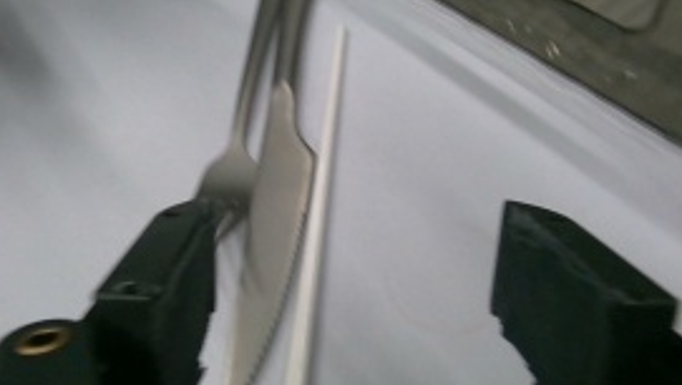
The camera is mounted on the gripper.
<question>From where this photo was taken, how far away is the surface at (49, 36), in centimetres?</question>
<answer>Around 27.0 cm.</answer>
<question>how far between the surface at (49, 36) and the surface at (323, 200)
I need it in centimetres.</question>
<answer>About 18.1 cm apart.</answer>
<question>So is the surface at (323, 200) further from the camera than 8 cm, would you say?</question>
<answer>yes</answer>
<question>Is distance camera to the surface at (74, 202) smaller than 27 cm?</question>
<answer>yes</answer>
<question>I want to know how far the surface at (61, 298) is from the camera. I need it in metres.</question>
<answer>0.185 m.</answer>
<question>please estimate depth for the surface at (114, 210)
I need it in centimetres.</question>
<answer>I'd say 20.4 cm.</answer>
